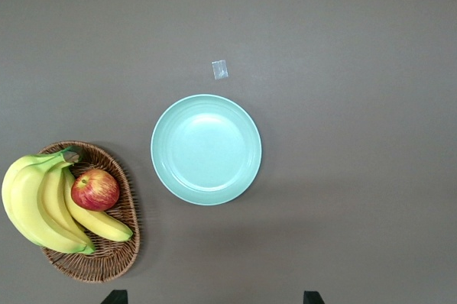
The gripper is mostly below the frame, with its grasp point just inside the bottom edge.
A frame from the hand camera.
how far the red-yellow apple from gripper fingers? About 41.1 centimeters straight-line.
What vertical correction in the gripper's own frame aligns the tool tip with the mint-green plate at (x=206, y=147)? It's 9.8 centimeters up in the gripper's frame.
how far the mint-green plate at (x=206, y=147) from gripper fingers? About 40.2 centimeters straight-line.
